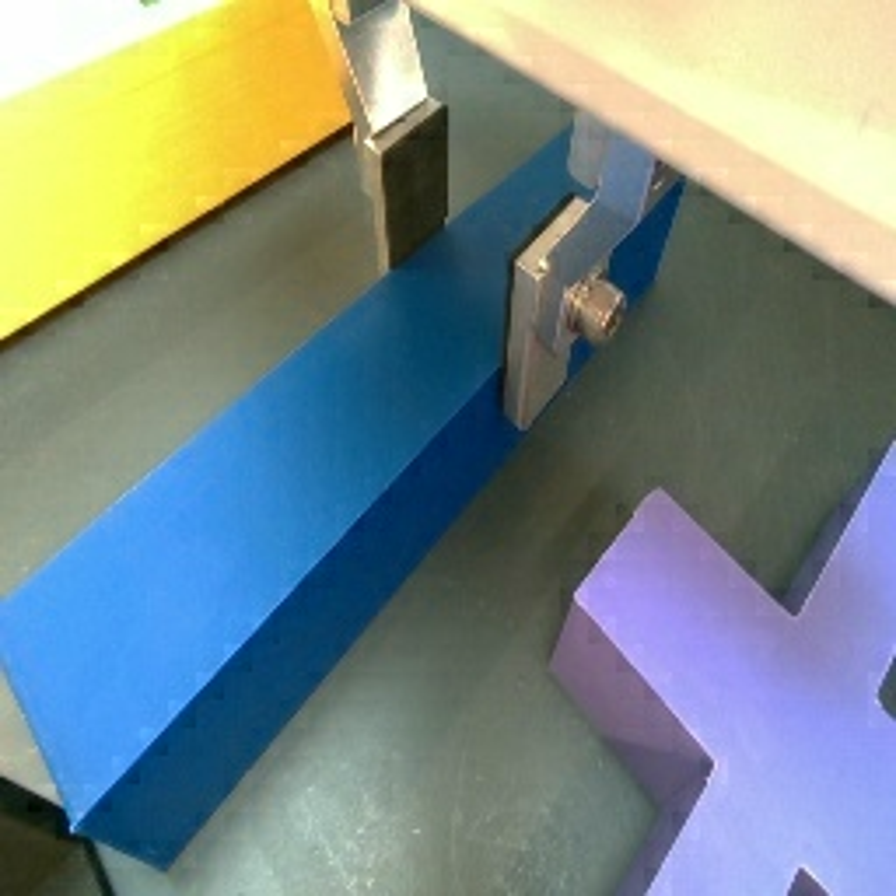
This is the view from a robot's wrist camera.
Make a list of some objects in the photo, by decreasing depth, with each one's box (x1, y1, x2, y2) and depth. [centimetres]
yellow block: [0, 0, 346, 340]; 17.3 cm
purple cross-shaped block: [553, 448, 896, 896]; 9.8 cm

